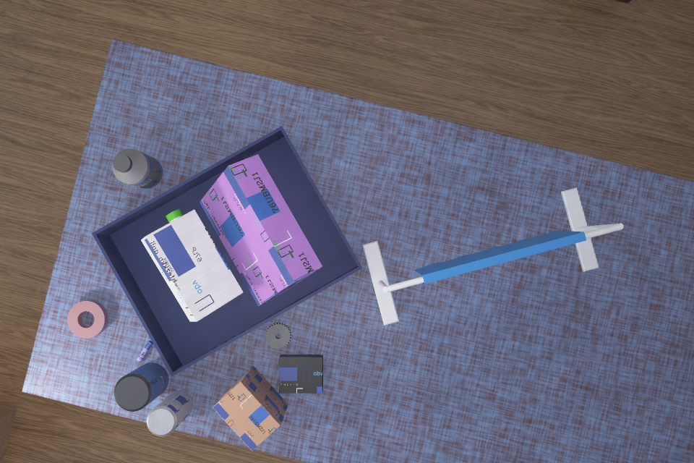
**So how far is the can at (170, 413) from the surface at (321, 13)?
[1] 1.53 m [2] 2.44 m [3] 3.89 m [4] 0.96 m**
1

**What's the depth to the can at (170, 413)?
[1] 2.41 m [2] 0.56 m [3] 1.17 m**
3

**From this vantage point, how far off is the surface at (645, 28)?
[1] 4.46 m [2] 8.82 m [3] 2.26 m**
3

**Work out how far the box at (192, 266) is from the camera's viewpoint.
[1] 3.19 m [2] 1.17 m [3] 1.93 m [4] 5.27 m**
2

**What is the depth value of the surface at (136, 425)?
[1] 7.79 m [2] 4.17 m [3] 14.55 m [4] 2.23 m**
4

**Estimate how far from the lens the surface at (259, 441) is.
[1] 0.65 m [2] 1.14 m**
2

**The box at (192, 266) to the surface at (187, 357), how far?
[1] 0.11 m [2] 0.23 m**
2

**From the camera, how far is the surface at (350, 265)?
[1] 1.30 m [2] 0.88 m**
1

